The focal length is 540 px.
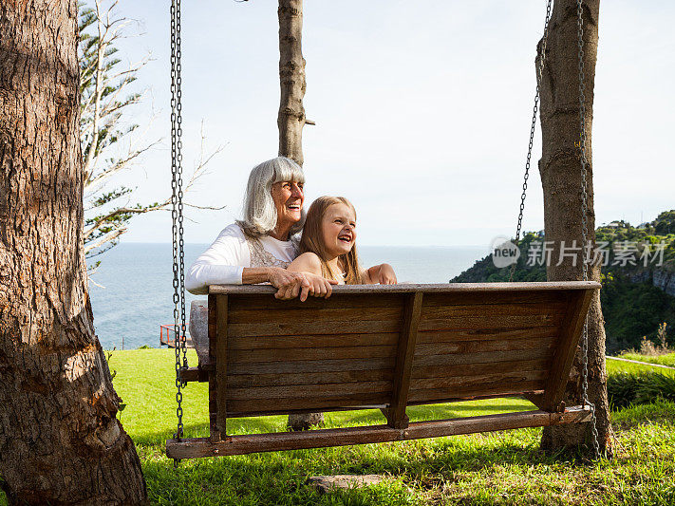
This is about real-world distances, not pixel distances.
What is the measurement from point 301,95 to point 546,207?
2.66 metres

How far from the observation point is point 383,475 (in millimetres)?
3656

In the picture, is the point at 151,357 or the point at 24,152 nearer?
the point at 24,152

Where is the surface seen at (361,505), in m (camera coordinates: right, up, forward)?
(0.14, -1.48, 3.18)

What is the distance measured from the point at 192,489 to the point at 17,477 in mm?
1076

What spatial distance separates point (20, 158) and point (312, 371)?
5.64 feet

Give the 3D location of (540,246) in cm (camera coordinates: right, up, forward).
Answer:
(178, 6, 478)

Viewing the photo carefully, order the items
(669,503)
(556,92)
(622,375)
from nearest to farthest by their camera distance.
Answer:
(669,503) → (556,92) → (622,375)

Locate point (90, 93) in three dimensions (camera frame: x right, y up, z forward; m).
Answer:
(-4.65, 3.00, 10.03)

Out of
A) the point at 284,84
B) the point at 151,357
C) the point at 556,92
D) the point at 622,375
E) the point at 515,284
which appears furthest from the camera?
the point at 151,357

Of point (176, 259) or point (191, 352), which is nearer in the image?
point (176, 259)

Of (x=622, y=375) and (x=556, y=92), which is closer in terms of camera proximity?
(x=556, y=92)

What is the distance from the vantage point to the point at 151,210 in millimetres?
10079

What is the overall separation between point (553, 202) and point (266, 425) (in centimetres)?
396

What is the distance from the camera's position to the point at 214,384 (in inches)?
92.2

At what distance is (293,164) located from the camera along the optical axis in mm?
3240

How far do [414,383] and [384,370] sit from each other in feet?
0.59

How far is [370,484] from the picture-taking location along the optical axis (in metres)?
3.41

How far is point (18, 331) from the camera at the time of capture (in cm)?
247

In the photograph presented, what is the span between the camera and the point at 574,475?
12.3 feet

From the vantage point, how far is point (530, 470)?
12.4 feet

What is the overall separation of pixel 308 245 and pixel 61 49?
1613mm

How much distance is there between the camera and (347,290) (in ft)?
7.20
